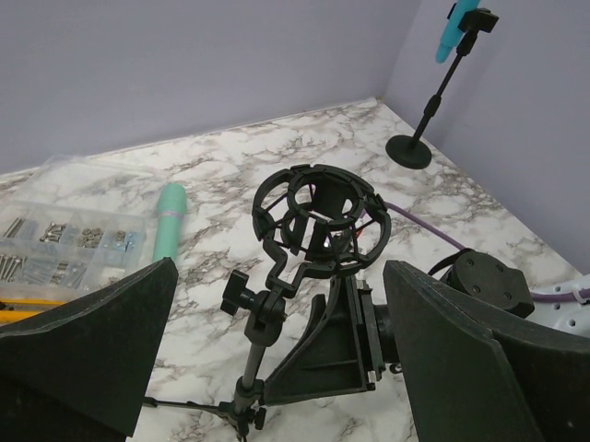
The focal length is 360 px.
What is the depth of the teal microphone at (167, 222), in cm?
53.2
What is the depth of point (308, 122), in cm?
85.6
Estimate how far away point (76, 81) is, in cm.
55.8
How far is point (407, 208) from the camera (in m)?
0.730
